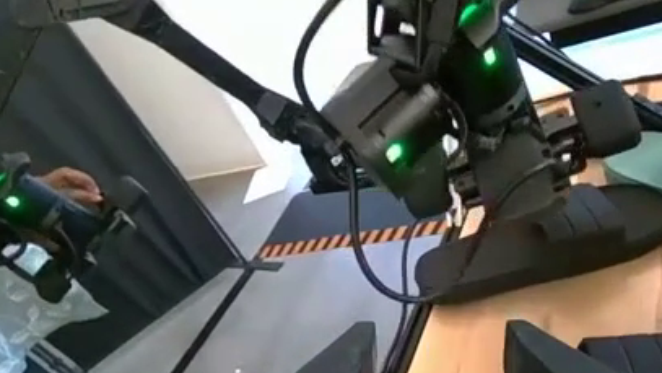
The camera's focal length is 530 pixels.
Input: Is the black slide at (602, 227) positioned to the left or right of the gripper in this frame? Tell me briefly.
Output: The answer is right.
Input: In the approach direction, what's the distance between the fingertips and the black slide at (602, 227)? Tell me briefly.
Output: Around 37.1 cm forward.
